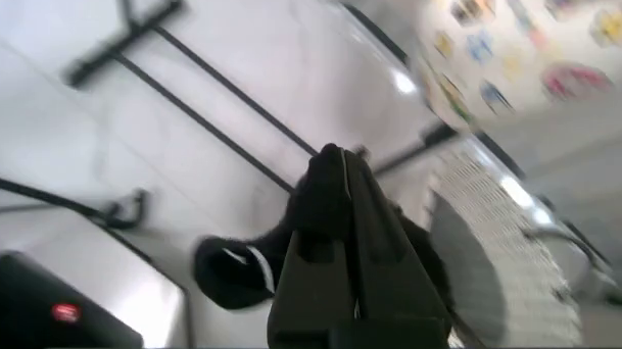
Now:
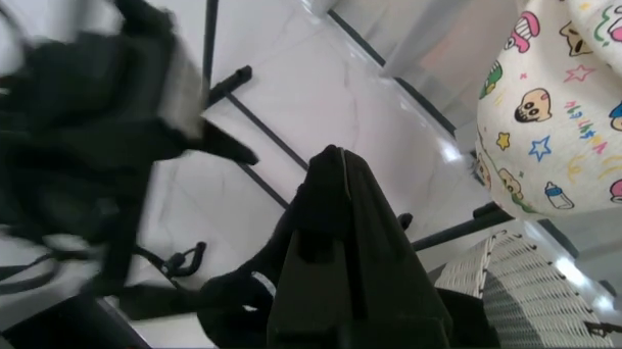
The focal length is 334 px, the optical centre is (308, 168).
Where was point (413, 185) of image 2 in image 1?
[367, 118]
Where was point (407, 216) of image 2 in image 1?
[361, 148]
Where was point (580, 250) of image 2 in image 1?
[525, 171]
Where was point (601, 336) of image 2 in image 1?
[536, 241]
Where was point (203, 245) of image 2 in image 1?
[146, 194]
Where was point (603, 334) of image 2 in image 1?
[538, 240]
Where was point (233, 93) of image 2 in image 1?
[164, 27]
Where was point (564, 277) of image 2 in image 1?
[506, 192]
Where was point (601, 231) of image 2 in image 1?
[542, 151]
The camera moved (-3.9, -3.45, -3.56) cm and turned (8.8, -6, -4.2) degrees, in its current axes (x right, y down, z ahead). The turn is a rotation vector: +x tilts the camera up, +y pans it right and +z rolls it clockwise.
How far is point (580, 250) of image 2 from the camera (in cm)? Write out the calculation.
In image 1: (525, 171)
Lens distortion: small
Corrected for the turn = (525, 171) rotated by (-8.8, 6, 4.2) degrees = (580, 244)
Disparity in y = 244 - 250 = -6 px, too small to triangulate
Depth ≈ 122.5 cm
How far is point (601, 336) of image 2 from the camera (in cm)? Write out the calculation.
In image 1: (536, 241)
Lens distortion: small
Corrected for the turn = (536, 241) rotated by (-8.8, 6, 4.2) degrees = (597, 327)
Disparity in y = 327 - 336 = -9 px, too small to triangulate
Depth ≈ 60.9 cm
